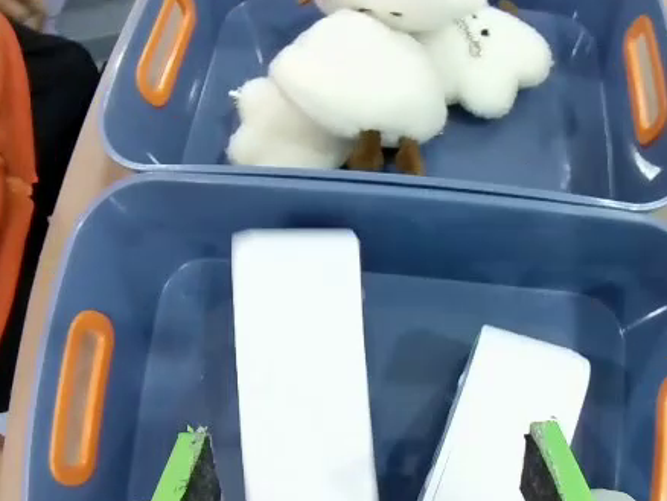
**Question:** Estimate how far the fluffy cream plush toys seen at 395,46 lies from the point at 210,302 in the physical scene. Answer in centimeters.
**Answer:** 16.6 cm

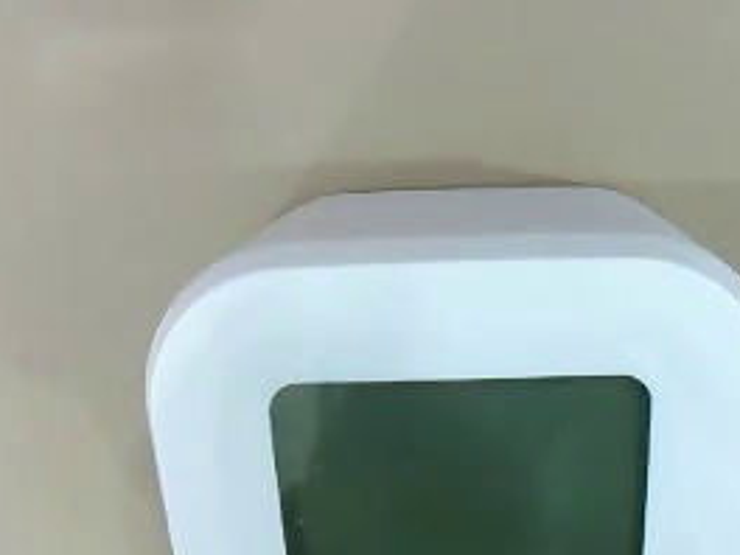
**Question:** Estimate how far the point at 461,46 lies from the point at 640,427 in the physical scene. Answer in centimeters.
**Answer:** 6.3 cm

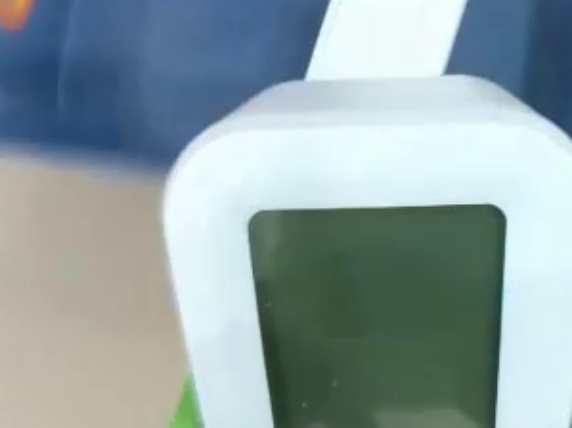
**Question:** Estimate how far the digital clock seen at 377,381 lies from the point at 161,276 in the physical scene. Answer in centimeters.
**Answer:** 24.9 cm

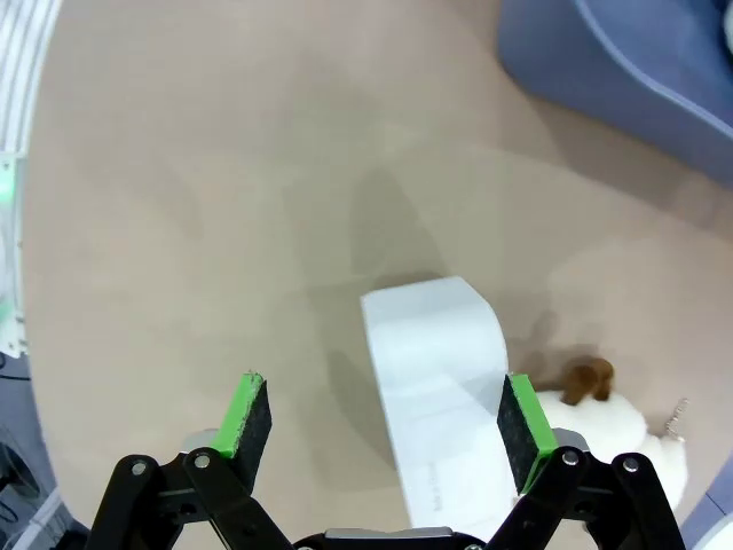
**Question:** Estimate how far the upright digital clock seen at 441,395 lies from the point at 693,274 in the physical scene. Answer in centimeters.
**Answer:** 19.6 cm

